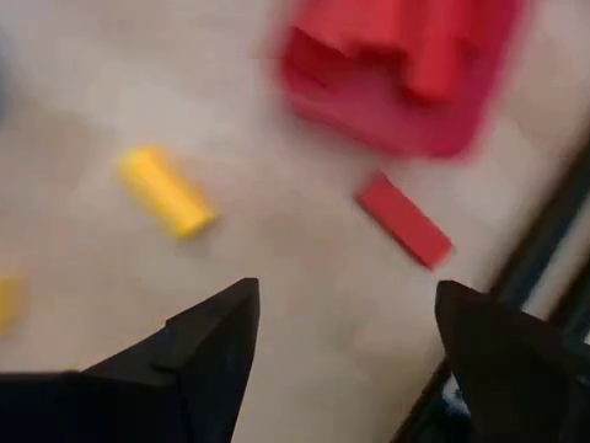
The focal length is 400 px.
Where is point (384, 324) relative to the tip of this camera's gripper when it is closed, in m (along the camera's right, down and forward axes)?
(0.050, 0.057, 0.182)

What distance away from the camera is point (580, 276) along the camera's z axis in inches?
11.31

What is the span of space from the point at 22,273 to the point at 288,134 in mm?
202

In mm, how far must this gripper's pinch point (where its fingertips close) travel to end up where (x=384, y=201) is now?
178

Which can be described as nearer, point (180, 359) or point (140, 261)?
point (180, 359)

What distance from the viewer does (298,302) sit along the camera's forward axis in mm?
285

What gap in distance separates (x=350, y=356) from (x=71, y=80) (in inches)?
10.64

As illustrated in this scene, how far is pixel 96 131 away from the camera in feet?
0.893

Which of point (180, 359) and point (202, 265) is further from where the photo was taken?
point (202, 265)

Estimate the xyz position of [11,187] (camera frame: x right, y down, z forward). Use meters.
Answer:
(-0.187, -0.022, 0.270)

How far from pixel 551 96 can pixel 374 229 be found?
0.169 meters

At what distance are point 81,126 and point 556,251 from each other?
34.7 cm

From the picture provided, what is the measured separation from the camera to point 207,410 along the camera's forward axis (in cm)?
6.7

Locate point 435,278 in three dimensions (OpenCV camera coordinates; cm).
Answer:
(10.5, 4.3, 29.1)

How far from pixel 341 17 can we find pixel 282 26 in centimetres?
6.5

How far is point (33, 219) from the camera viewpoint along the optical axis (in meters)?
0.272

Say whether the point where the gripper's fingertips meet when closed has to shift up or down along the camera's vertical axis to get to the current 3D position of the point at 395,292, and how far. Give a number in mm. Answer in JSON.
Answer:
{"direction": "down", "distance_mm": 33}

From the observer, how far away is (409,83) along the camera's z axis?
0.255 meters

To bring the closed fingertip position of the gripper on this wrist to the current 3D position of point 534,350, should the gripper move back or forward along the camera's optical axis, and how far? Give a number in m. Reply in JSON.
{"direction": "back", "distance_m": 0.044}

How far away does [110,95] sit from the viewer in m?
0.272

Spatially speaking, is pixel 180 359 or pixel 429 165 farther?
pixel 429 165

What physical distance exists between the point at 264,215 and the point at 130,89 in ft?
0.406

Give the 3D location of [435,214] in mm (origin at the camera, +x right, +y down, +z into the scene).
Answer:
(104, -5, 289)

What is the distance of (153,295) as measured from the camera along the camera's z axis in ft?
0.914

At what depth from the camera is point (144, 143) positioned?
10.80 inches
